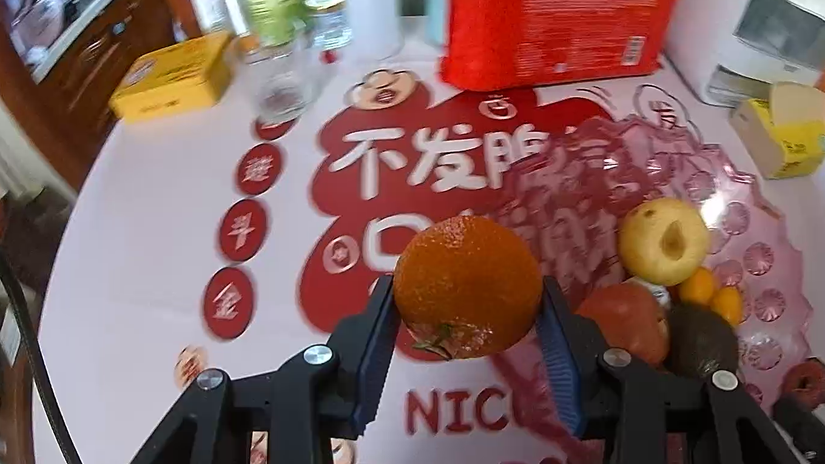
Ignore everything else; how wide is the orange? Roughly is fine. Spell it out. forty-one millimetres
What is the depth value of the orange? Roughly is fine. Spell it out. ninety-two millimetres
